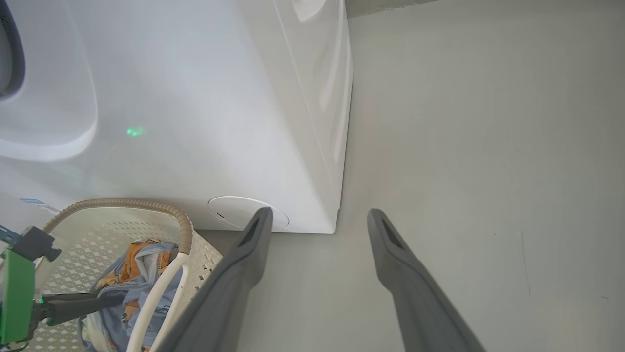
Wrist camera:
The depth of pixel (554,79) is 402mm.
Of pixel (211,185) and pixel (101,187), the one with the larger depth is pixel (101,187).
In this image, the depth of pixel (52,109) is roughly 217mm.
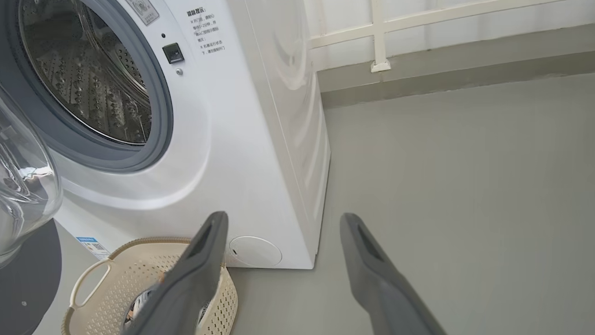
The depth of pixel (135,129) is 538mm.
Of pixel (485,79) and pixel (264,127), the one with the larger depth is pixel (485,79).
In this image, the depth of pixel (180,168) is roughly 451mm.
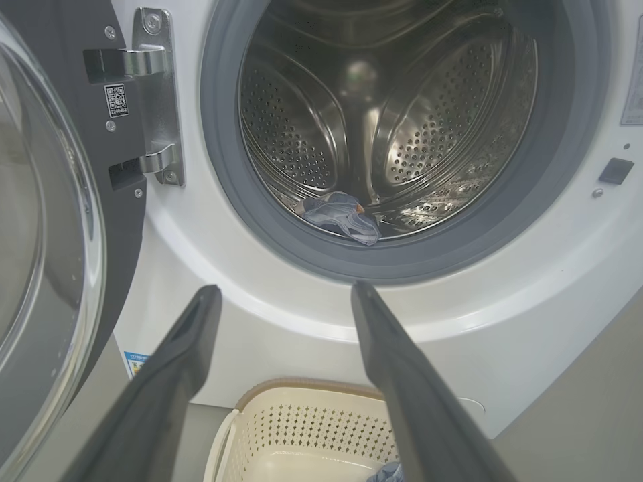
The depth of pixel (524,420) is 580mm.
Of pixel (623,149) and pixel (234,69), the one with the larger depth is pixel (623,149).
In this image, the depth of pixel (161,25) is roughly 209mm.
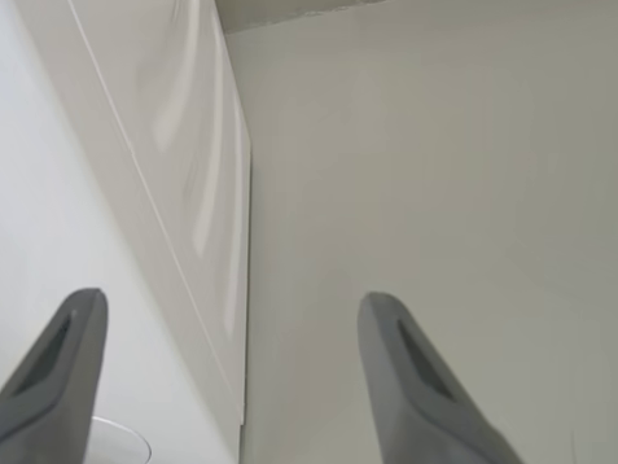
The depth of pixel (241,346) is 527mm.
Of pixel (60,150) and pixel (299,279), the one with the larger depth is pixel (299,279).
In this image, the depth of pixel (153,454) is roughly 437mm.
